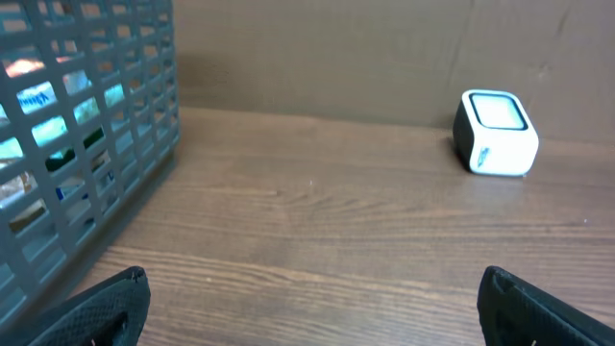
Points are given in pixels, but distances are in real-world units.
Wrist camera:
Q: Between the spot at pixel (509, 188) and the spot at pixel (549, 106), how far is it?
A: 0.241 m
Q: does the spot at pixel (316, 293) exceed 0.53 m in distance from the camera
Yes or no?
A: no
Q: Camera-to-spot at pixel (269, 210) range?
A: 0.369 m
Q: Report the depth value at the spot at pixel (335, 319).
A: 0.255 m
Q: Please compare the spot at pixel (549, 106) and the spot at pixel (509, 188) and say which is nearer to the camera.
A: the spot at pixel (509, 188)
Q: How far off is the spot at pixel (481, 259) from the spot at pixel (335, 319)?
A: 0.169 m
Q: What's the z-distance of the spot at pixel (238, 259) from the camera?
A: 0.303 m
